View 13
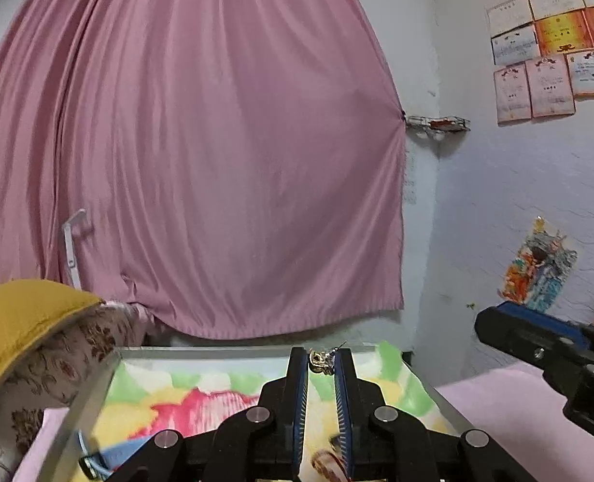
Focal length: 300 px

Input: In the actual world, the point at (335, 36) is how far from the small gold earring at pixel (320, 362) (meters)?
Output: 1.491 meters
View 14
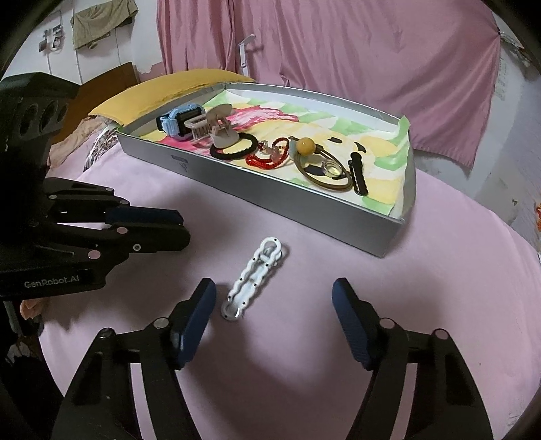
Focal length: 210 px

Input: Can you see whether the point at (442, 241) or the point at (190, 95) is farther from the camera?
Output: the point at (190, 95)
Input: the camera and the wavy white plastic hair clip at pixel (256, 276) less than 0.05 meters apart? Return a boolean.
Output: false
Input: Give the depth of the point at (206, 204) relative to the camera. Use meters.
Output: 0.166 meters
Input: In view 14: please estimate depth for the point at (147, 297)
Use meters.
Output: 0.117 meters
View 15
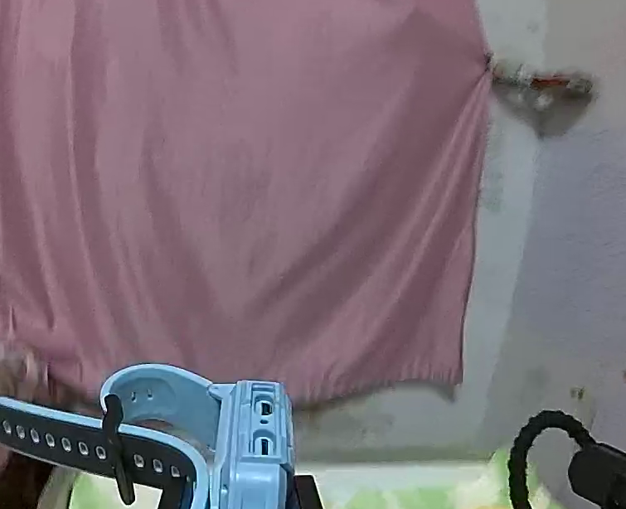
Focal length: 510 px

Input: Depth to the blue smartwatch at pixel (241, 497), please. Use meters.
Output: 0.097 meters
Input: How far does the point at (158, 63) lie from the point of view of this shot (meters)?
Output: 1.188 meters
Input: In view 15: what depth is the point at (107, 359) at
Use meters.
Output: 1.239 meters
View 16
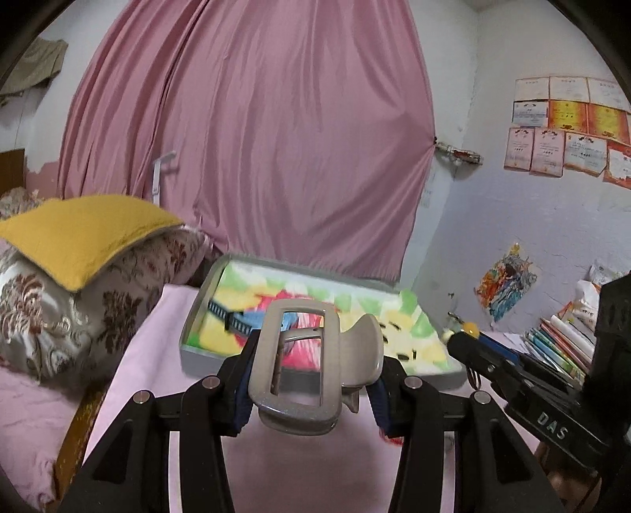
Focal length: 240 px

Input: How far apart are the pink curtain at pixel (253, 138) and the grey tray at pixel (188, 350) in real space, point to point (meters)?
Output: 1.273 meters
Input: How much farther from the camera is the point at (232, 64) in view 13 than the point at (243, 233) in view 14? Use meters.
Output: 1.018 meters
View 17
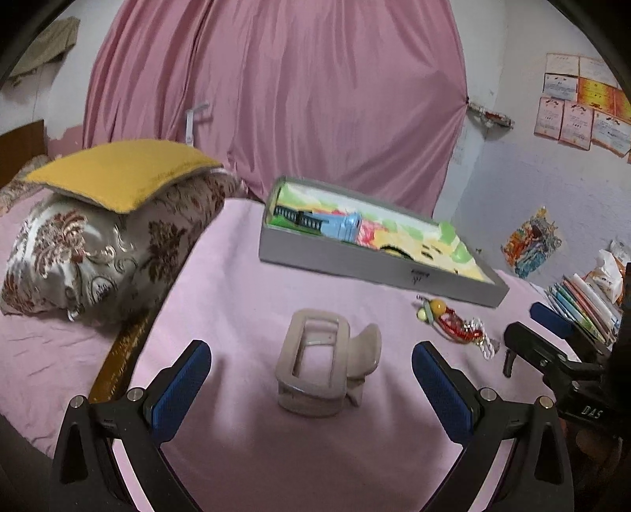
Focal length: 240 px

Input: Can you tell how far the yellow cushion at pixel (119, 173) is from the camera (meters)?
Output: 0.332 meters
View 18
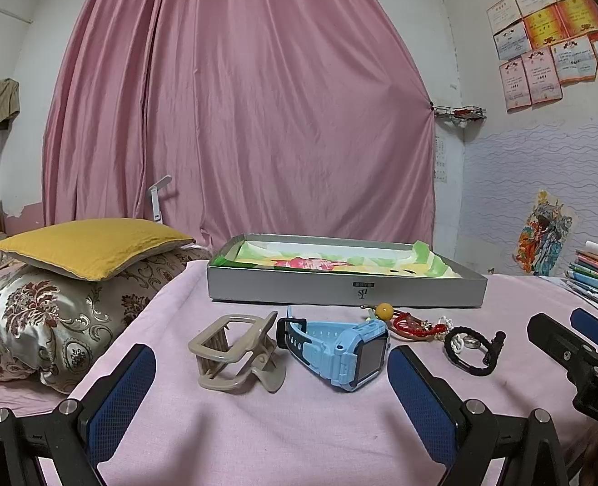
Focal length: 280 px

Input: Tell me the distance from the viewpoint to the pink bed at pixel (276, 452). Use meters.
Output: 0.109 meters
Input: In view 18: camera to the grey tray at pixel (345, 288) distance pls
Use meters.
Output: 0.287 meters
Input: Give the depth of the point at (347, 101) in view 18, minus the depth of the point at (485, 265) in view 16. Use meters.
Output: 0.312 meters
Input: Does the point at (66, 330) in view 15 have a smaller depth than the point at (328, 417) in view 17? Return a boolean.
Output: false
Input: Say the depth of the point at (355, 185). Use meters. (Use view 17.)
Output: 1.351 meters
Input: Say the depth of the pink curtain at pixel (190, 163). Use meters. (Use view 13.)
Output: 1.205 meters
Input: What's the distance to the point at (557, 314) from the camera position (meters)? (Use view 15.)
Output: 1.385 meters
